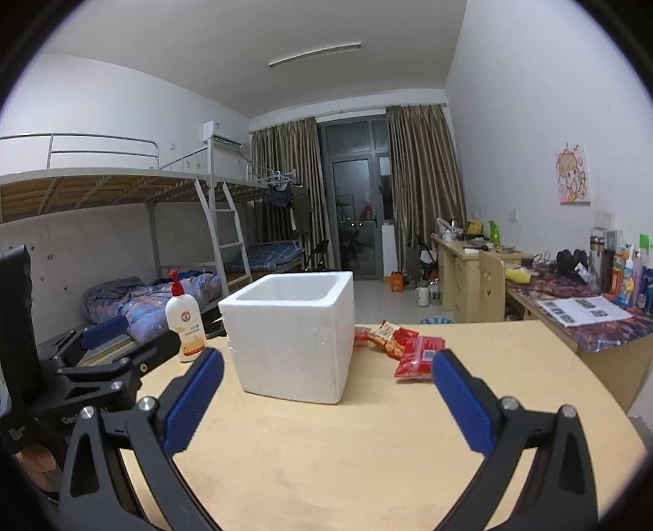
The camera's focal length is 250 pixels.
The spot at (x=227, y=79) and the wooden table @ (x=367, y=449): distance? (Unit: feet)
12.8 ft

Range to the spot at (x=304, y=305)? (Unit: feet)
1.0 ft

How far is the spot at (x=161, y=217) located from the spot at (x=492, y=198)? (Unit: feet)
11.7 ft

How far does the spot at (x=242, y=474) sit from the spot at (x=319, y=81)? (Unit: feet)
13.3 ft

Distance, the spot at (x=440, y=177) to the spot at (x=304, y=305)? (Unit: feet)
12.0 ft

